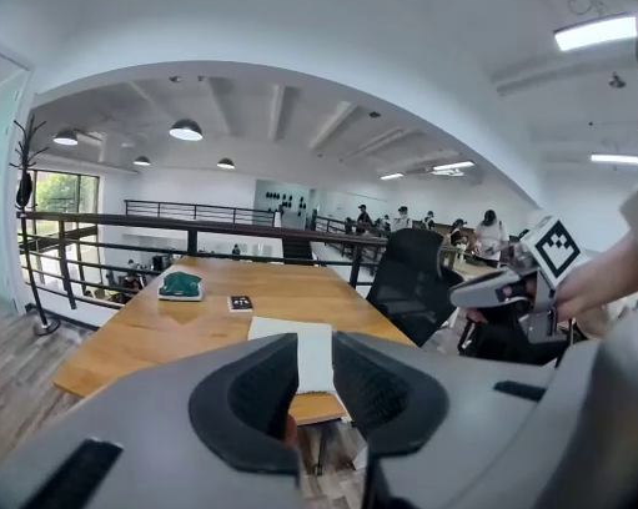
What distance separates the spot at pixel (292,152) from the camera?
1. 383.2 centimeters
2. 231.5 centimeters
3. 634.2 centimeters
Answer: 3
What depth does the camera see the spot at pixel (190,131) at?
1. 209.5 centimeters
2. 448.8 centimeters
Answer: 1
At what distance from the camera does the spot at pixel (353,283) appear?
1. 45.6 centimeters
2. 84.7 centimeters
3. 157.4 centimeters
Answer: 3
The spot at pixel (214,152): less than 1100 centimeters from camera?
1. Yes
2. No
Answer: 1
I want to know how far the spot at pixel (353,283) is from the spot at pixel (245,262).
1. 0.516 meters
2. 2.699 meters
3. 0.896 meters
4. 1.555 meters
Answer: 3
